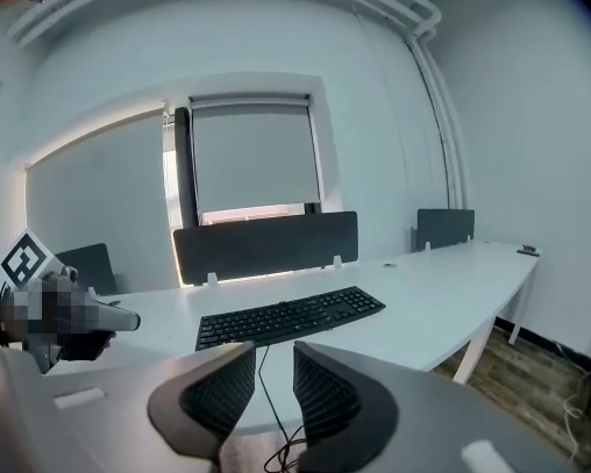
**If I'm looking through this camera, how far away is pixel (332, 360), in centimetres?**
7.4

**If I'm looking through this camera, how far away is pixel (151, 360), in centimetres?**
22.3

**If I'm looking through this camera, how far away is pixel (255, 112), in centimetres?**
90.0

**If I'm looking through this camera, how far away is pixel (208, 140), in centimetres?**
83.5

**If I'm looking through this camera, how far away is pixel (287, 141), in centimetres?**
96.7

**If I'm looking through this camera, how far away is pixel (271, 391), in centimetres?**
19.5

